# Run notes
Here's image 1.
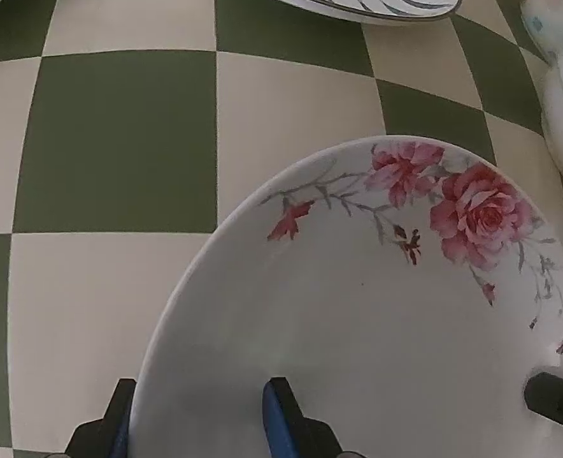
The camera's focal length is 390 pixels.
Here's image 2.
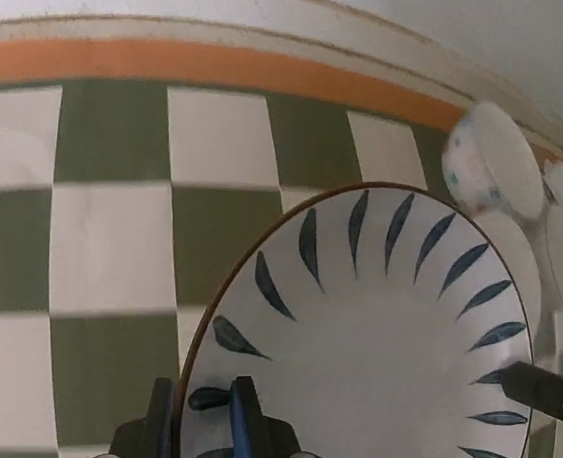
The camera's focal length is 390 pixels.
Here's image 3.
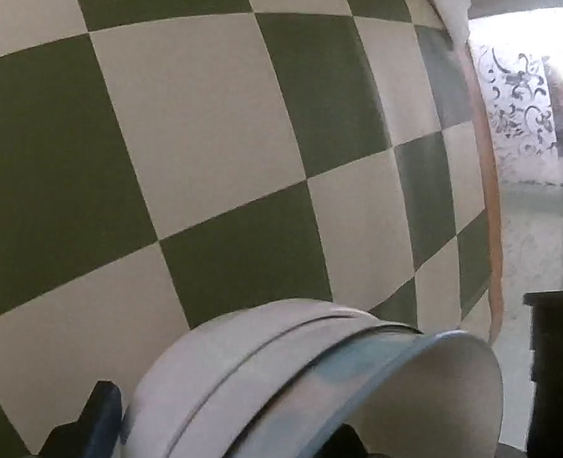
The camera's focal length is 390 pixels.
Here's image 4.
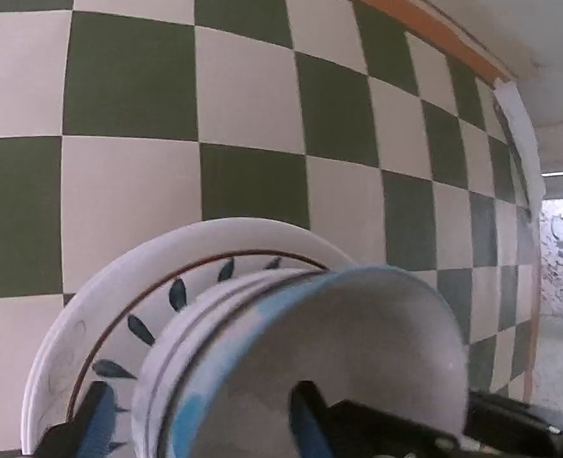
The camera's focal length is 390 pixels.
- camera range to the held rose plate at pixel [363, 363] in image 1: 14.9 cm
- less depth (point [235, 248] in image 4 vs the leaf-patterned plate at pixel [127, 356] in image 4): The leaf-patterned plate at pixel [127, 356] in image 4
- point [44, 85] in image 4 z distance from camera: 16.7 cm
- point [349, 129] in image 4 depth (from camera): 28.4 cm
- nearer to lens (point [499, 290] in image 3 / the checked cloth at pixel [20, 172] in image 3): The checked cloth at pixel [20, 172] in image 3
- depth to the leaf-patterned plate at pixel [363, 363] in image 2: 15.4 cm
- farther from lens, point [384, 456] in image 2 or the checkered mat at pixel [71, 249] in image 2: The checkered mat at pixel [71, 249] in image 2
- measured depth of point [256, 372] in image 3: 8.0 cm
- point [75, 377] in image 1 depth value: 11.2 cm
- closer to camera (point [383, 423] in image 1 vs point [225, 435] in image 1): Point [225, 435] in image 1
